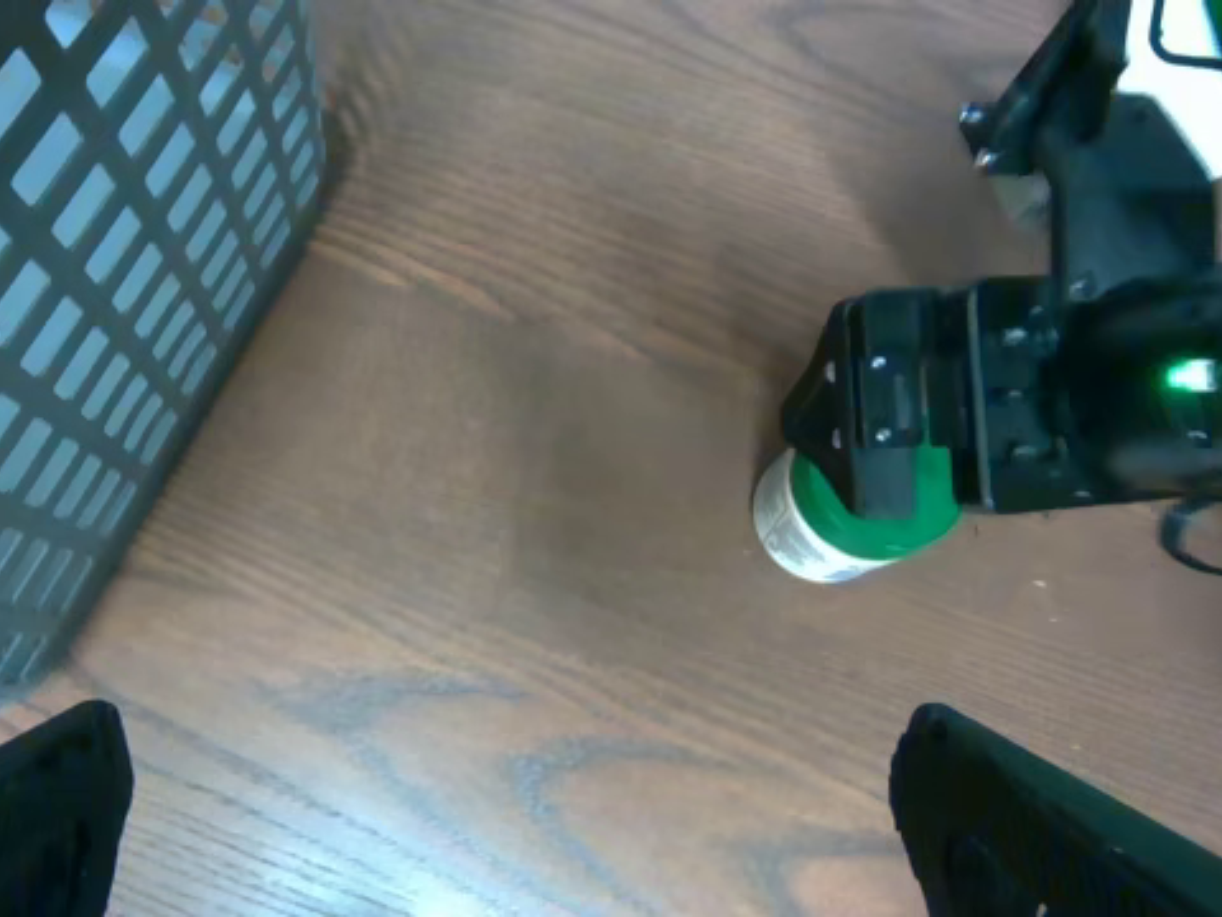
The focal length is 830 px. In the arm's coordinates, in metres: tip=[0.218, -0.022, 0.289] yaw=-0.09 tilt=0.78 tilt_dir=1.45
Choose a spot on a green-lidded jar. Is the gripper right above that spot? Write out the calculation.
Green-lidded jar: pixel (823, 543)
Spot straight below the gripper: (481, 739)
Gap right in the image ≈ 0.145 m
Gap up in the image ≈ 0.081 m
Image right, in the arm's axes = (cos(yaw), sin(yaw)) = (cos(-0.09), sin(-0.09)) = (0.996, -0.090)
Image up, in the arm's axes = (-sin(yaw), cos(yaw)) = (0.090, 0.996)
Move = gap right * image right + gap up * image up = 0.145 * (0.996, -0.090) + 0.081 * (0.090, 0.996) = (0.152, 0.068) m
Target = tip + move = (0.218, -0.022) + (0.152, 0.068) = (0.370, 0.046) m
Distance to move = sqrt(0.152^2 + 0.068^2) = 0.167 m
Lined up (within 0.02 m)? 0.167 >= 0.02, so no
